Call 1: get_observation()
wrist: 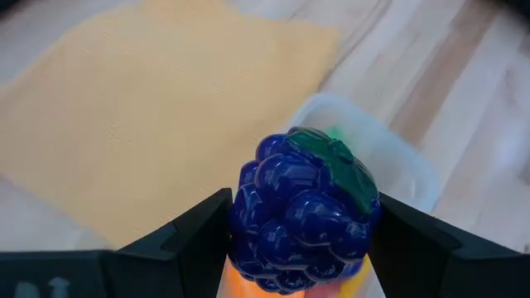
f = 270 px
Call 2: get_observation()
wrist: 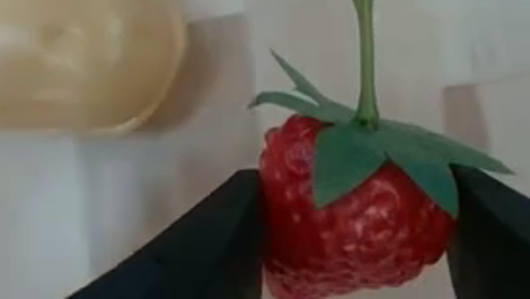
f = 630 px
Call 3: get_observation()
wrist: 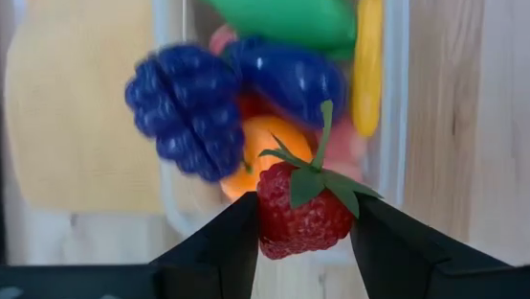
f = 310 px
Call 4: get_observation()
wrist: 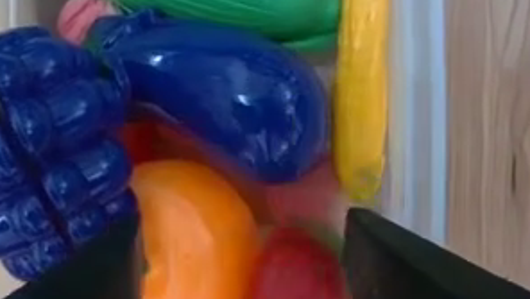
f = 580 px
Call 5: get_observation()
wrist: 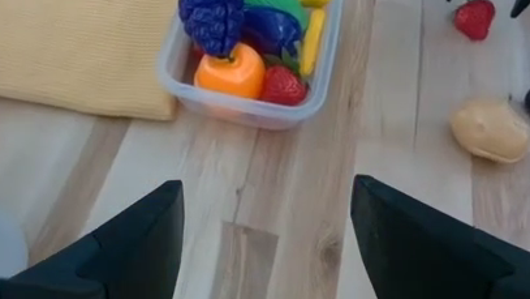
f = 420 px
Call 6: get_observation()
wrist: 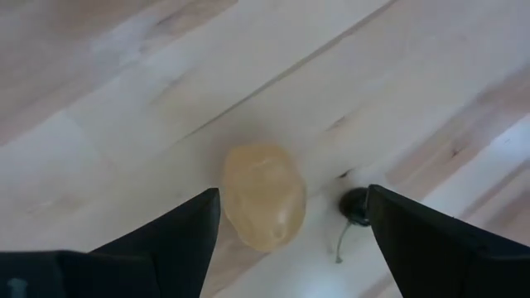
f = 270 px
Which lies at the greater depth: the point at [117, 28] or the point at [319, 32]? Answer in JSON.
{"value": "point at [319, 32]"}

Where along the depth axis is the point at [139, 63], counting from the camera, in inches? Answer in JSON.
{"value_in": 5.2}

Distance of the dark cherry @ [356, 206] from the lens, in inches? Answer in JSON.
{"value_in": 6.6}

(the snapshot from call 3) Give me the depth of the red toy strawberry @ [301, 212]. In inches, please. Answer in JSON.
{"value_in": 3.5}

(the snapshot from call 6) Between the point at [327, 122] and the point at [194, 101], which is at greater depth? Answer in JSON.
{"value": "point at [327, 122]"}

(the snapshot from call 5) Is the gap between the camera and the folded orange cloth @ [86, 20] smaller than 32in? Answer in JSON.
{"value": true}

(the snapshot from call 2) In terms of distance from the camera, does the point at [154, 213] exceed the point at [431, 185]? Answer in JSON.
{"value": true}

